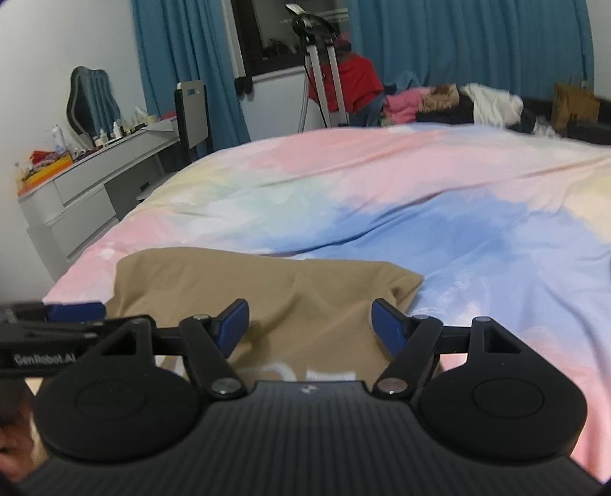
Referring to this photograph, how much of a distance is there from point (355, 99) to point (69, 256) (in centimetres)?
142.5

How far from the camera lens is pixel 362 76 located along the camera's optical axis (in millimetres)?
1111

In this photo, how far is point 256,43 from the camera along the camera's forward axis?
1.545m

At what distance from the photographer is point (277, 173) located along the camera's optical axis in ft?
1.560

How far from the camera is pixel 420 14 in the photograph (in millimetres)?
1068

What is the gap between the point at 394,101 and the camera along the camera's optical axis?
1.215m

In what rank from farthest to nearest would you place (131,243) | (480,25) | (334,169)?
(480,25)
(334,169)
(131,243)

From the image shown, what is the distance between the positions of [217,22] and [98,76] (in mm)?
795

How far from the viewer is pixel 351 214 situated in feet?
1.137

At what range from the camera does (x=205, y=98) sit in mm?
1394

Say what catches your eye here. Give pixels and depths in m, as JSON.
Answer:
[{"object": "grey desk", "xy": [95, 176], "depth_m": 0.983}, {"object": "chair", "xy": [193, 114], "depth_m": 1.256}]

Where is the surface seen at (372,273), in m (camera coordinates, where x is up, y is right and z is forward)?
(-0.023, 0.038, 0.170)

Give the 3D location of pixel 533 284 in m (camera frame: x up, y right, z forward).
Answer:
(-0.044, 0.203, 0.197)

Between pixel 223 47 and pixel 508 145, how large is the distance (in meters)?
1.632

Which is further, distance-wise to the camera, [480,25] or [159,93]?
[159,93]

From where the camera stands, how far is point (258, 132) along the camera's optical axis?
1.737m

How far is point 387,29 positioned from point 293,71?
0.617m
